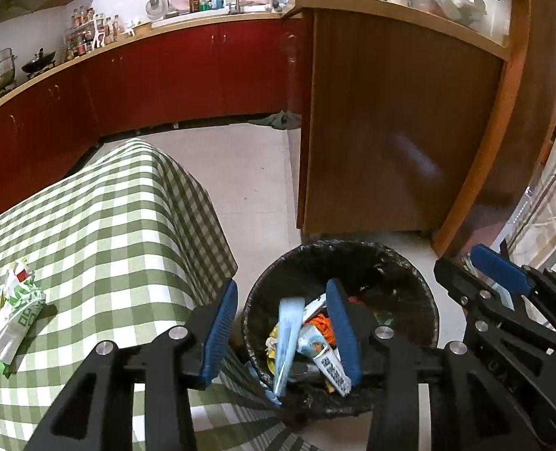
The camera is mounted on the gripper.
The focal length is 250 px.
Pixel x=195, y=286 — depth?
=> 23.9 cm.
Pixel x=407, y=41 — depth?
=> 39.4 cm.
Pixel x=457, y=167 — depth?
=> 63.0 cm.
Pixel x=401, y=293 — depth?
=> 30.0 cm.
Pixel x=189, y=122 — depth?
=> 167.9 cm.
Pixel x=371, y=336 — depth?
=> 7.5 cm.
